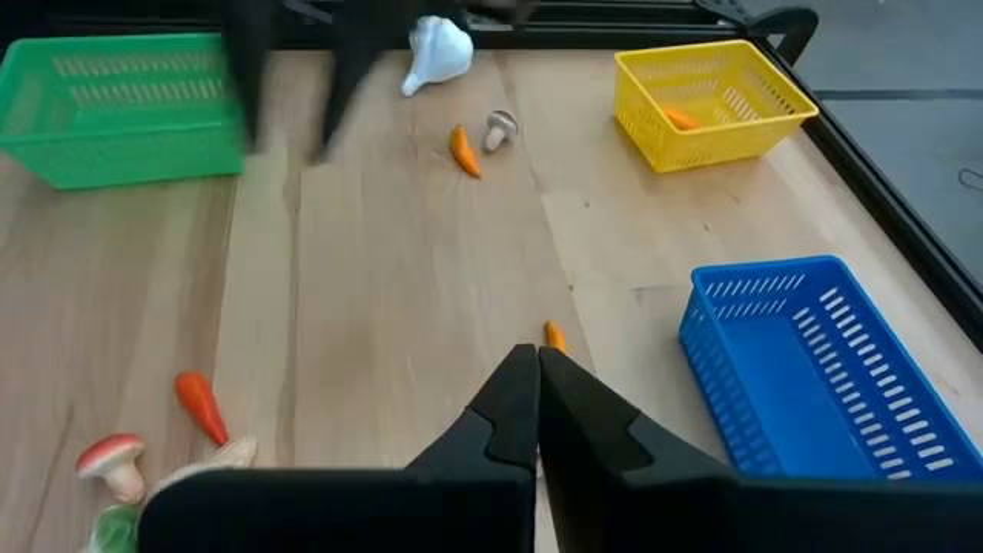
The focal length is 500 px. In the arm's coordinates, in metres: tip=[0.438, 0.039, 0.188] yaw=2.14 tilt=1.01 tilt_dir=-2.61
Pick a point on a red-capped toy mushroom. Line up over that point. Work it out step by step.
Red-capped toy mushroom: pixel (103, 461)
Going straight down, the gripper lands at: (495, 532)
Gap right in the picture ≈ -0.193 m
Gap up in the picture ≈ 0.024 m
Picture right, in the arm's axes = (cos(yaw), sin(yaw)) = (cos(2.14), sin(2.14)) = (-0.539, 0.842)
Picture up, in the arm's axes = (-sin(yaw), cos(yaw)) = (-0.842, -0.539)
Move = gap right × picture right + gap up × picture up = -0.193 × (-0.539, 0.842) + 0.024 × (-0.842, -0.539) = (0.084, -0.175) m
New position = tip + move = (0.438, 0.039) + (0.084, -0.175) = (0.522, -0.136) m
Distance to move = √(0.084² + (-0.175)²) = 0.194 m
Lined up already (within 0.02 m)? 0.194 ≥ 0.02, so no
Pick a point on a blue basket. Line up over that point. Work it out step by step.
Blue basket: pixel (827, 407)
Going straight down, the gripper lands at: (495, 532)
Gap right in the picture ≈ 0.220 m
Gap up in the picture ≈ 0.077 m
Picture right, in the arm's axes = (cos(yaw), sin(yaw)) = (cos(2.14), sin(2.14)) = (-0.539, 0.842)
Picture up, in the arm's axes = (-sin(yaw), cos(yaw)) = (-0.842, -0.539)
Move = gap right × picture right + gap up × picture up = 0.220 × (-0.539, 0.842) + 0.077 × (-0.842, -0.539) = (-0.183, 0.144) m
New position = tip + move = (0.438, 0.039) + (-0.183, 0.144) = (0.255, 0.183) m
Distance to move = √((-0.183)² + 0.144²) = 0.233 m
Lined up already (within 0.02 m)? 0.233 ≥ 0.02, so no
